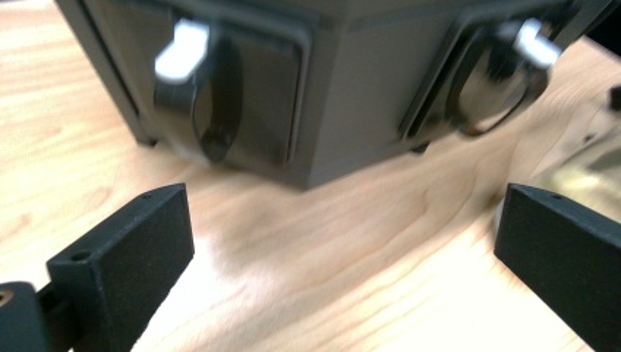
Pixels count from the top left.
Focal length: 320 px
For the surface at (287, 200) versus the surface at (189, 320), closer to the camera is the surface at (189, 320).
The camera sees the surface at (514, 285) at a depth of 19 cm.
The distance from the camera to the surface at (68, 182) comes out to 20 cm.
From where the picture was taken, the surface at (32, 128) is about 22 cm away.
As far as I can tell, the surface at (363, 335) is 17 cm from the camera.
